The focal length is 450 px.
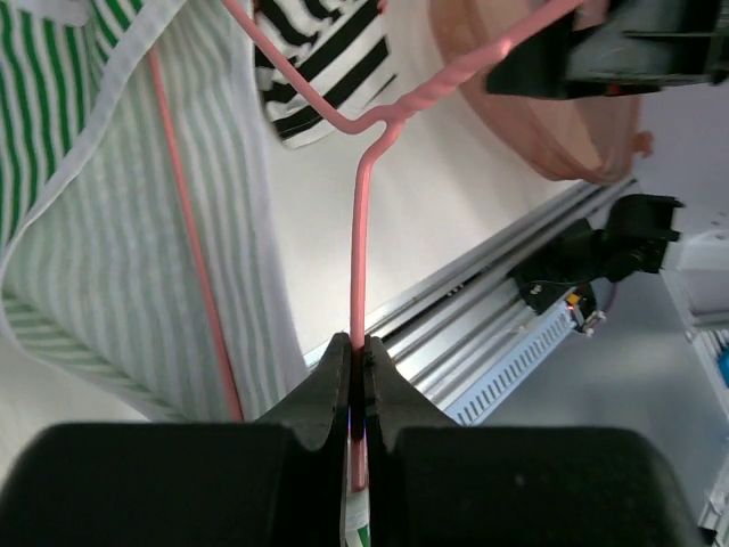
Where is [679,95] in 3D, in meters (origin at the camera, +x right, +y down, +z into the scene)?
(0.497, -0.290, 0.696)

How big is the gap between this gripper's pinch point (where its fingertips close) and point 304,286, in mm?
269

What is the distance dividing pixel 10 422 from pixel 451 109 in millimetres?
536

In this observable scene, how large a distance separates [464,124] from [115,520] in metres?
0.60

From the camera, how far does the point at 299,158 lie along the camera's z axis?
17.08 inches

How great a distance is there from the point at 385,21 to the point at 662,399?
2.269ft

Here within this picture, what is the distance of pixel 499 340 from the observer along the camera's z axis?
0.53 metres

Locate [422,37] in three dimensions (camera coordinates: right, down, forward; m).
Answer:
(0.070, -0.302, 0.554)

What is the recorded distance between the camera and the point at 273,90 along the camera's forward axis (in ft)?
1.35

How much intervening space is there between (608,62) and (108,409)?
15.46 inches

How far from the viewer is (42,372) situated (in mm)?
298

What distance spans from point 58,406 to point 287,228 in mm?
222

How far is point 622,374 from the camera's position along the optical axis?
0.65 meters

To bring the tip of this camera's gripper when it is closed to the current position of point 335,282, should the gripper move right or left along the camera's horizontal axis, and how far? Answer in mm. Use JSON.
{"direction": "left", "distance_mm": 28}

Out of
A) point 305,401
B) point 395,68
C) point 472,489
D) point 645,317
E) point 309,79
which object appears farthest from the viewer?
point 645,317

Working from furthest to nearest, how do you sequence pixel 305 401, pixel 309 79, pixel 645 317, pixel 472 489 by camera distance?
pixel 645 317 → pixel 309 79 → pixel 305 401 → pixel 472 489

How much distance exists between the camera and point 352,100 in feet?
1.57

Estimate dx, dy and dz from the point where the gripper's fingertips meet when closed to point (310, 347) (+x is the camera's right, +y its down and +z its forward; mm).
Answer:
(-49, 44, 255)

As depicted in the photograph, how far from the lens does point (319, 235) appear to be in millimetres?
430

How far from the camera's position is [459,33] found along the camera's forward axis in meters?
0.49

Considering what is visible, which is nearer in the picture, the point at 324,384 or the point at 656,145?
the point at 324,384

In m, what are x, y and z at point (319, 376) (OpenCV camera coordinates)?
(-0.010, 0.022, 0.098)

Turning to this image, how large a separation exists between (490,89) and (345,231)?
0.620ft

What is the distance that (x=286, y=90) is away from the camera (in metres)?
0.42

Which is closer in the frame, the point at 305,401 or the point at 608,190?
the point at 305,401

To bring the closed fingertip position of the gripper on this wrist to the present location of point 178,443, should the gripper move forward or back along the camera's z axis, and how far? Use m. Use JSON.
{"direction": "back", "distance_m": 0.117}

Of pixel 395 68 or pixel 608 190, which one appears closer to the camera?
pixel 395 68
